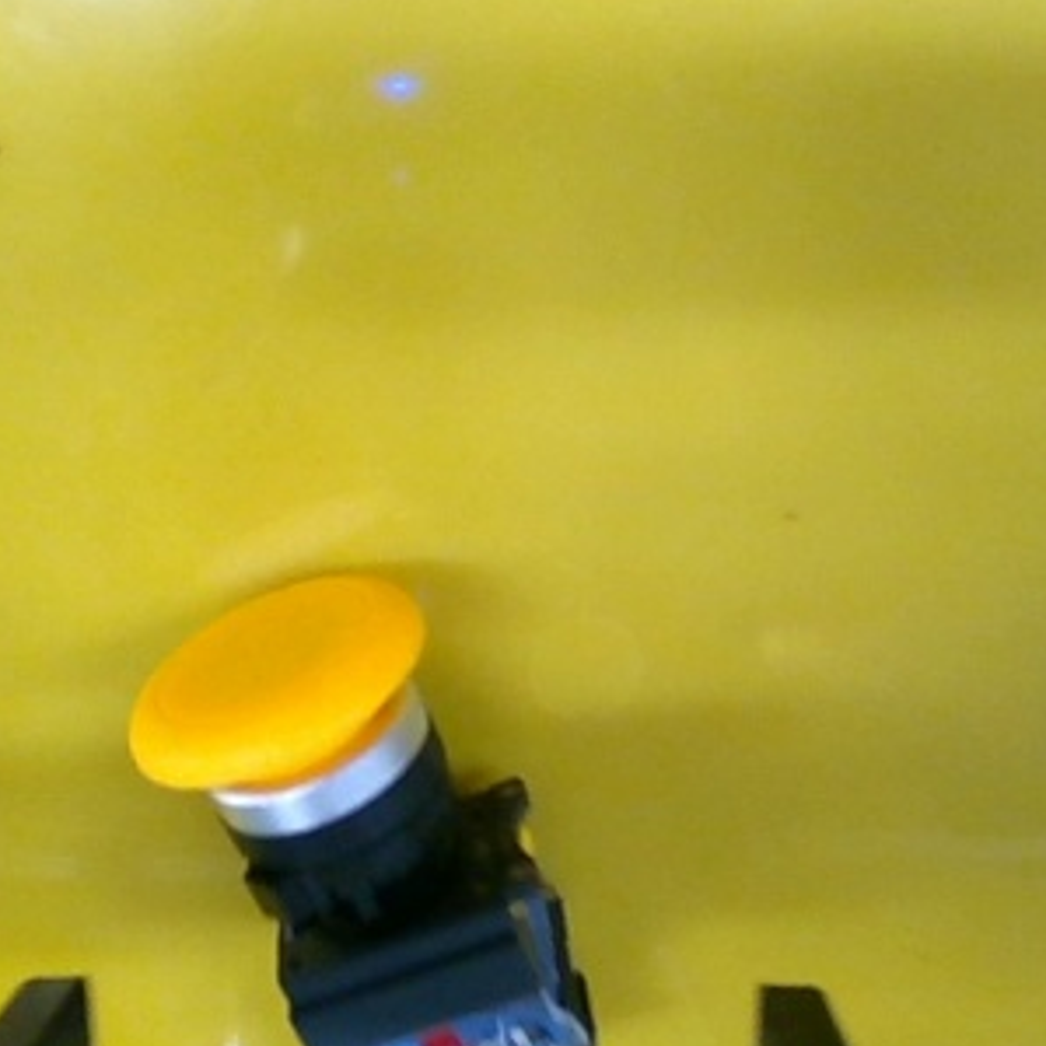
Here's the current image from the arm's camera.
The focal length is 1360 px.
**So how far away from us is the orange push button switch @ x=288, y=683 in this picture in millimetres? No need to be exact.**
Looks like 168 mm.

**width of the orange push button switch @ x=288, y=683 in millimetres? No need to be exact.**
Approximately 39 mm.

